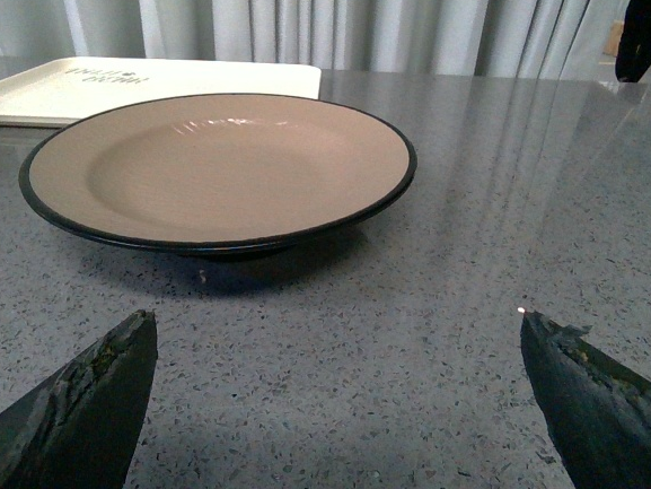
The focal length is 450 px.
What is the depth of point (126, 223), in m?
0.204
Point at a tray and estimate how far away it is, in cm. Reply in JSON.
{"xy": [102, 83], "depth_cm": 59.3}
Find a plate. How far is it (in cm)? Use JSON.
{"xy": [219, 167], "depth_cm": 31.8}
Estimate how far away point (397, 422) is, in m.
0.166
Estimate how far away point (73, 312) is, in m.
0.216
